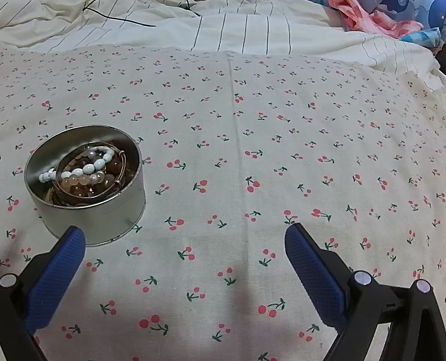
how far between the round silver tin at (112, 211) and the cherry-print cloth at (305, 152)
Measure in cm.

20 centimetres

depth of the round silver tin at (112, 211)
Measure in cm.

16 centimetres

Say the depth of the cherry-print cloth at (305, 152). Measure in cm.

26 centimetres

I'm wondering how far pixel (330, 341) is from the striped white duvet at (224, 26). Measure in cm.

61 centimetres

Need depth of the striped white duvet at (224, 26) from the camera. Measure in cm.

51 centimetres

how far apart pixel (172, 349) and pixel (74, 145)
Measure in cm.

19 centimetres

